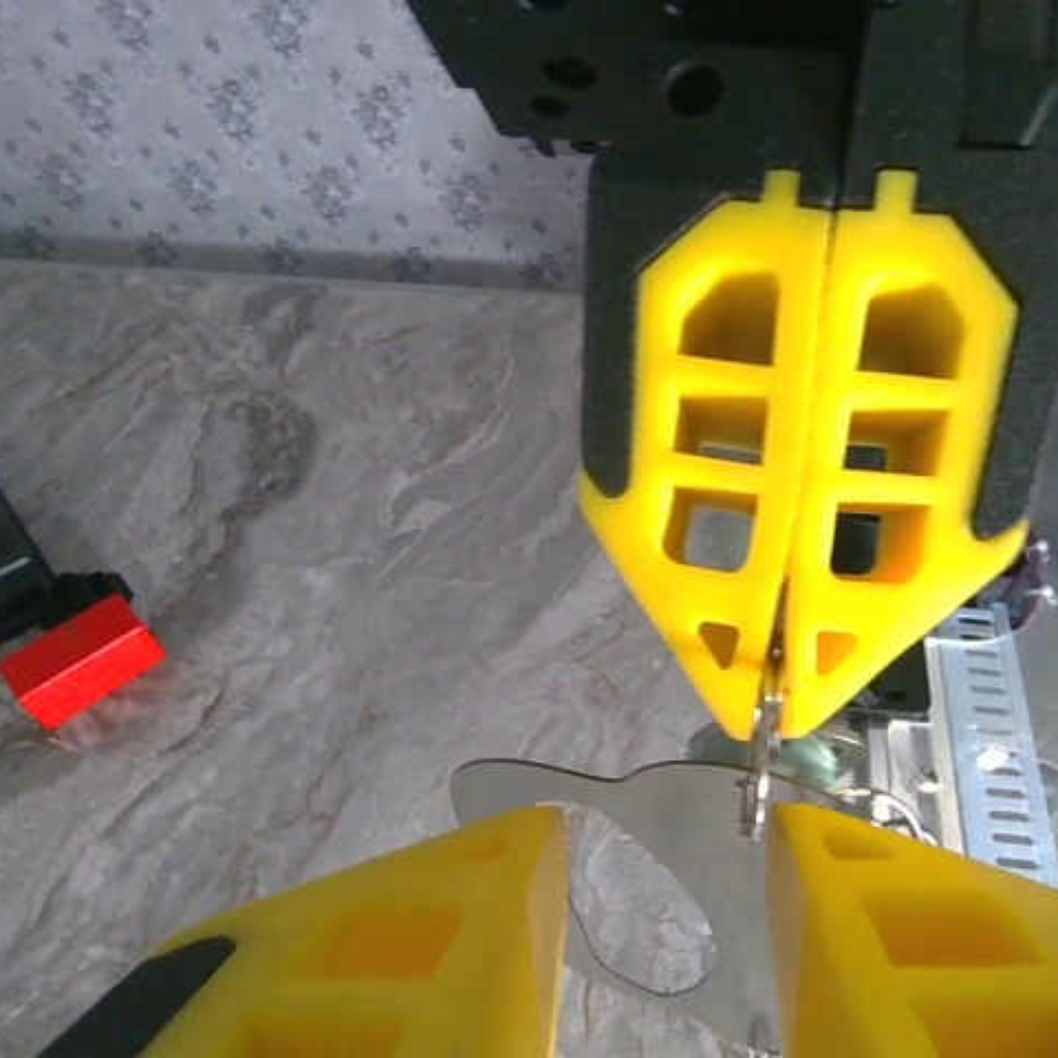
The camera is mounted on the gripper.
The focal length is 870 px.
Operator: If this photo were flipped horizontally, left to right, would the small red block at column 100, row 649 be on the left or right side of the marble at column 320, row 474?
Robot: right
Operator: In a NumPy image array indexed as img[row, col] with row 0 at the top, is the row index of the small red block at column 100, row 649 larger than that of the marble?
Robot: yes
Operator: If I put my fingers on the right side of the marble, from the camera's view, are they between the marble and the small red block at column 100, row 649?
Robot: no
